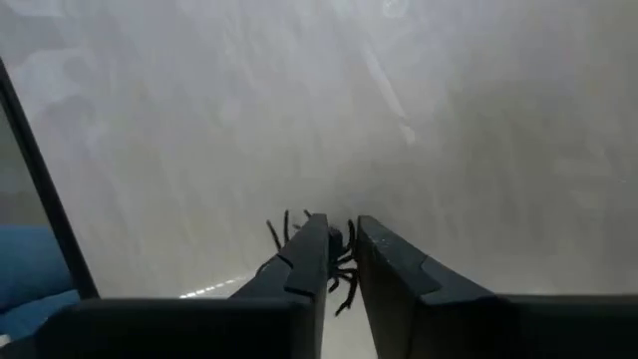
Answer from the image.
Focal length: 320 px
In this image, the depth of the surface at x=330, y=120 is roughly eleven centimetres.
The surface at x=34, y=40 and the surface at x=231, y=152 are fifteen centimetres apart.
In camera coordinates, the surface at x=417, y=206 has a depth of ten centimetres.
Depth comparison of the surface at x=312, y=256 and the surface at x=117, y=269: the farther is the surface at x=117, y=269.
